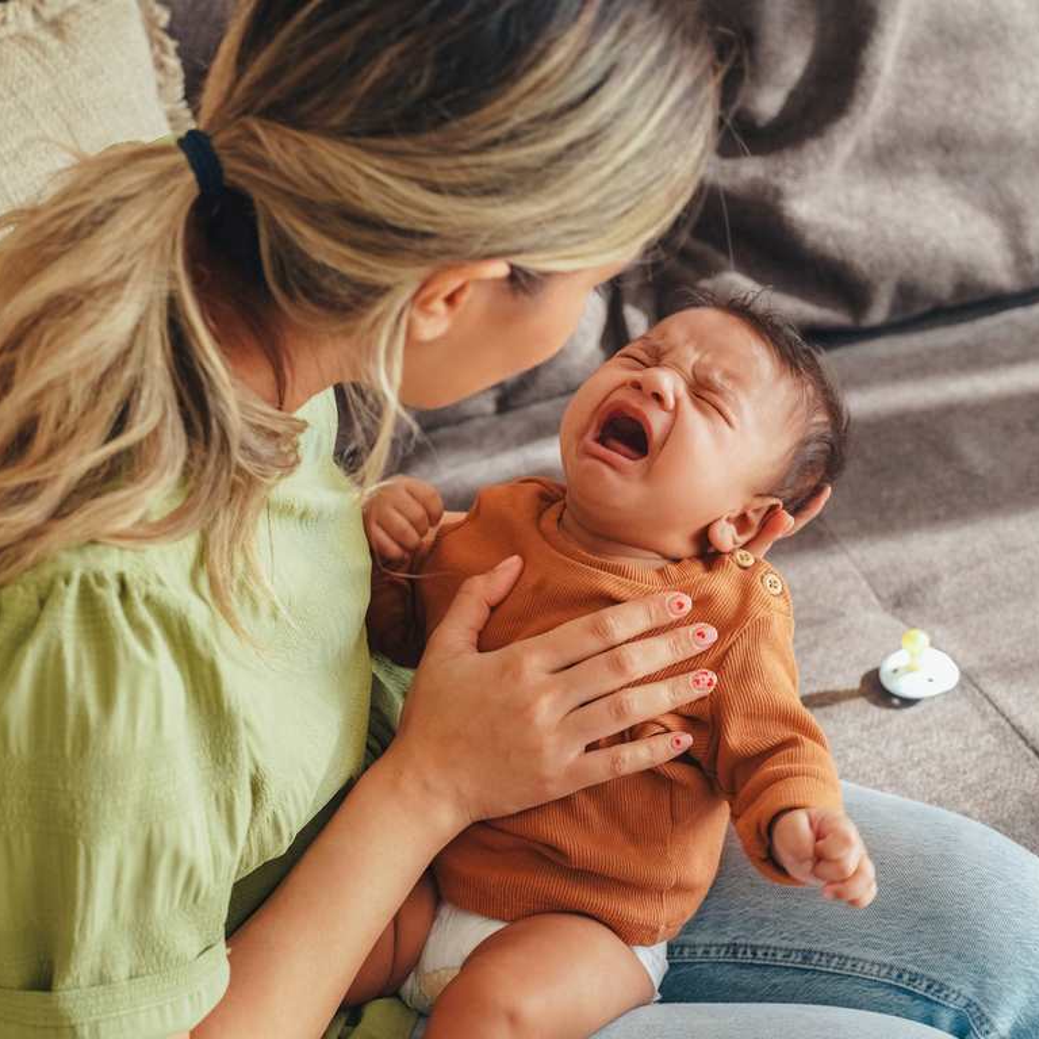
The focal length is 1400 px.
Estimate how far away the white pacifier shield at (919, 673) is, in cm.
142.2
